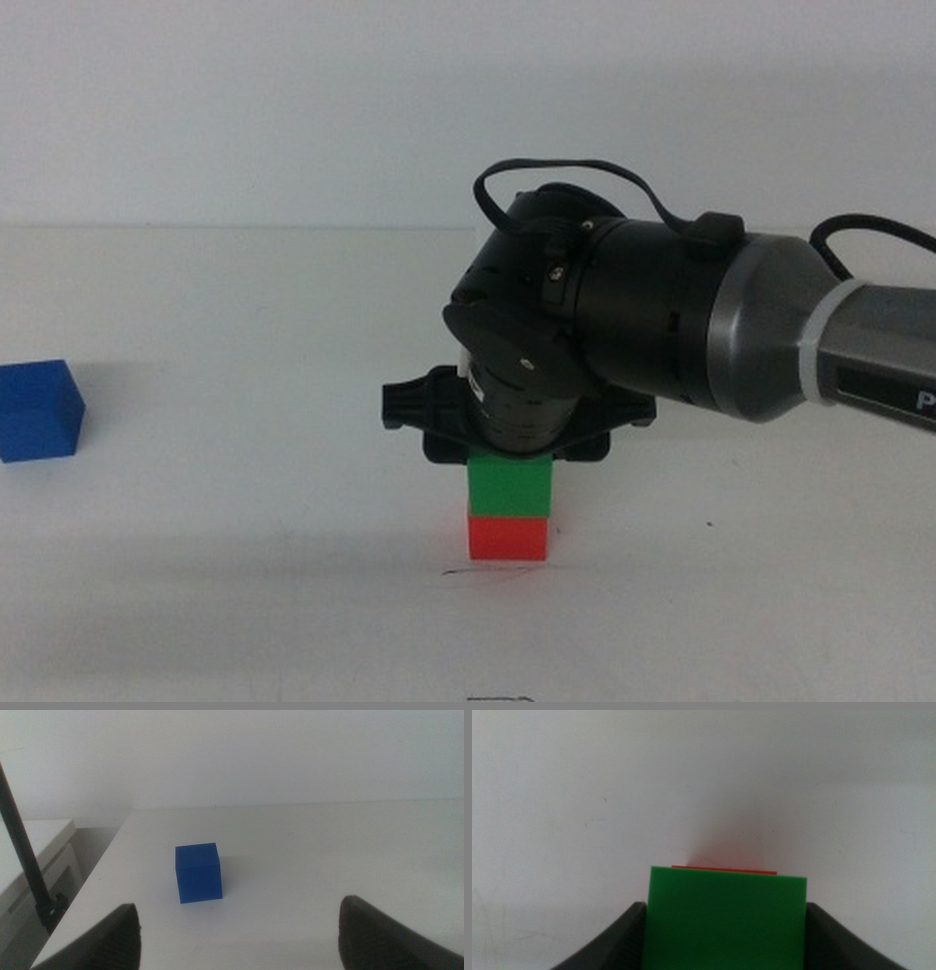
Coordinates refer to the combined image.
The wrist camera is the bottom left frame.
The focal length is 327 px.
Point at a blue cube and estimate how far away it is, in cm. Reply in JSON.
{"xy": [198, 872], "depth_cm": 36.1}
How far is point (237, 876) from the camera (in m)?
0.43
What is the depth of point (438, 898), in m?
0.37
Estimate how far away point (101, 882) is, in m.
0.43
